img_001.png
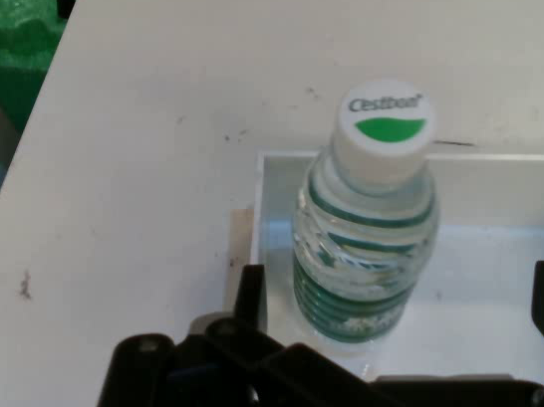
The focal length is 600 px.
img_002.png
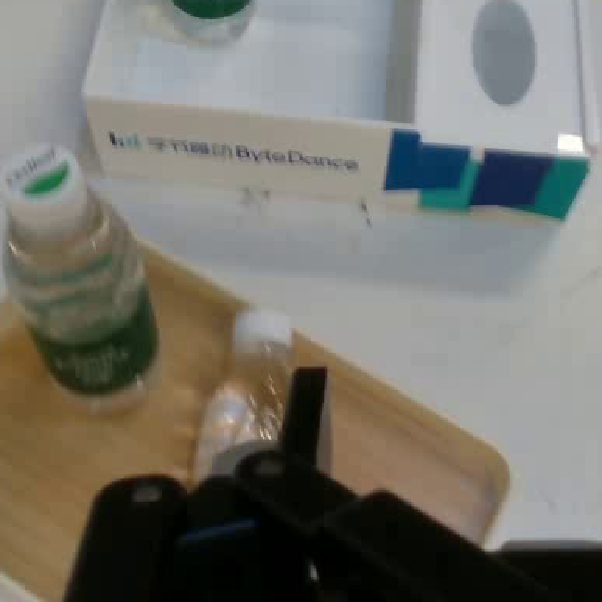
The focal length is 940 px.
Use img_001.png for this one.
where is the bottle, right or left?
right

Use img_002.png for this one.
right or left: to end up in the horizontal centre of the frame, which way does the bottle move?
right

